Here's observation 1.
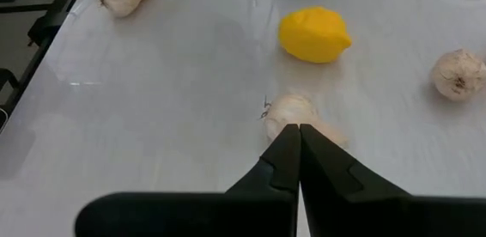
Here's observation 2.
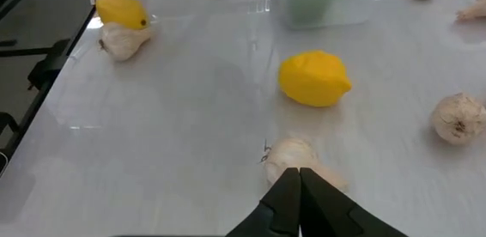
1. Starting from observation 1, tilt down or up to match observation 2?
up
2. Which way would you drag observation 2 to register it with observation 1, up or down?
up
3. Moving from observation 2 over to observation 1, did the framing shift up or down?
down
